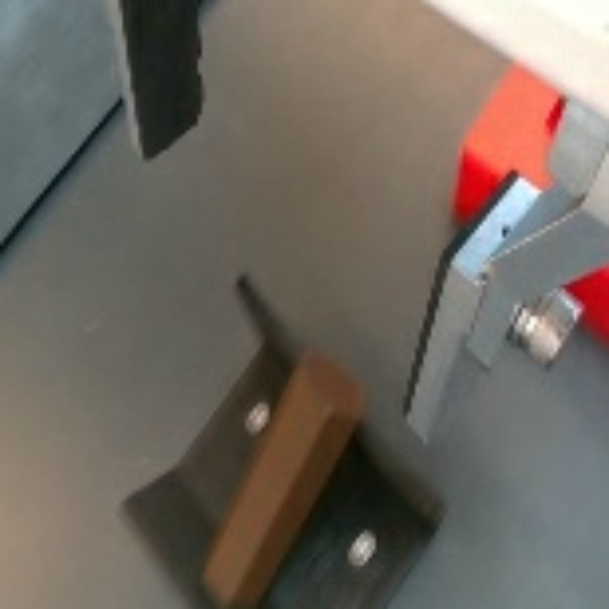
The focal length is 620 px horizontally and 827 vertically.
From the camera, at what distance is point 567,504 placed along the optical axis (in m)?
0.31

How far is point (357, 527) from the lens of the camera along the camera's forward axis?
0.31 meters

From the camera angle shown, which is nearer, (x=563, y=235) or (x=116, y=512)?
(x=563, y=235)

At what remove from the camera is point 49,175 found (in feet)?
1.30

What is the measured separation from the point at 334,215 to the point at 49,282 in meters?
0.18

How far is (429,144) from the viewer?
0.38 m

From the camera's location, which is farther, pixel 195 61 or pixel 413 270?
pixel 413 270

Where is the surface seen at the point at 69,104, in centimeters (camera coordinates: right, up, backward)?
(-15.3, 9.7, -39.6)

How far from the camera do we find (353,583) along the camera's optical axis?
307 millimetres

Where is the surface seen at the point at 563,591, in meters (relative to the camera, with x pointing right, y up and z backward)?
(0.125, -0.104, -0.301)

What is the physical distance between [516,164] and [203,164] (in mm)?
186

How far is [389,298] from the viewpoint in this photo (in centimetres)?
35.3

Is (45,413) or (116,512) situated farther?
(45,413)

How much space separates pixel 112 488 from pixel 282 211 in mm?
159

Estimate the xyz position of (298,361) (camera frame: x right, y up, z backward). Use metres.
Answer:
(-0.003, -0.020, -0.289)

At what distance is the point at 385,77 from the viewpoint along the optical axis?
0.39 m

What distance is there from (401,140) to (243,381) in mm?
144

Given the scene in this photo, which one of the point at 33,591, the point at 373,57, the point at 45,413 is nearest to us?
the point at 33,591

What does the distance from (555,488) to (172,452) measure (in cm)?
20.4

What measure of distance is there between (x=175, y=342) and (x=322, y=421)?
141mm

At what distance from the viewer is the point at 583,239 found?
9.2cm

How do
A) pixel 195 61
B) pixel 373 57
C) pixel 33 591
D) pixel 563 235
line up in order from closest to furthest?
pixel 563 235 < pixel 195 61 < pixel 33 591 < pixel 373 57

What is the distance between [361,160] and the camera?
0.38 metres
